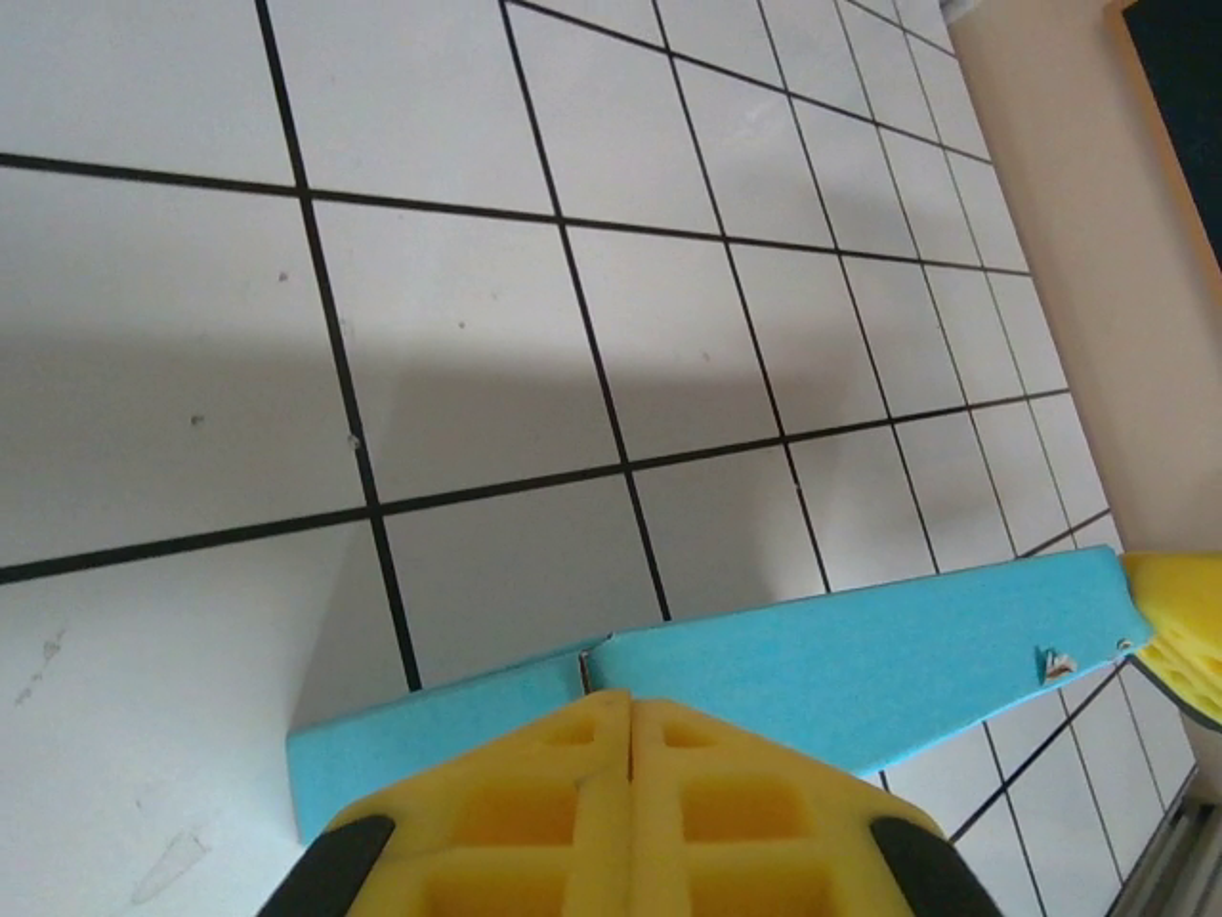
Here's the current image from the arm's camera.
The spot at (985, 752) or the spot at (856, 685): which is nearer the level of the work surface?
spot at (985, 752)
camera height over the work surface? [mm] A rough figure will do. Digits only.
204
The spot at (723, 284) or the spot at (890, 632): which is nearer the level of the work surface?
spot at (723, 284)
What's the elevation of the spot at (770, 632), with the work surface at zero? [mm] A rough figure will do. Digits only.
113
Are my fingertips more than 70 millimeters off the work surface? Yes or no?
Yes.
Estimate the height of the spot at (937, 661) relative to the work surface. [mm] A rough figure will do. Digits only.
119
